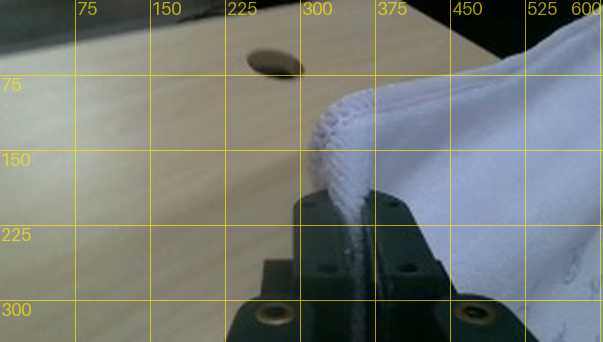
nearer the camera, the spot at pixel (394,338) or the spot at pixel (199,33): The spot at pixel (394,338)
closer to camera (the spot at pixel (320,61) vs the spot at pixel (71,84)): The spot at pixel (71,84)
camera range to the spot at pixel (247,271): 10.5 inches
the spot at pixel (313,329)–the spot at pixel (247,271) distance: 8.0 inches
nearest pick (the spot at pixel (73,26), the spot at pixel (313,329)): The spot at pixel (313,329)
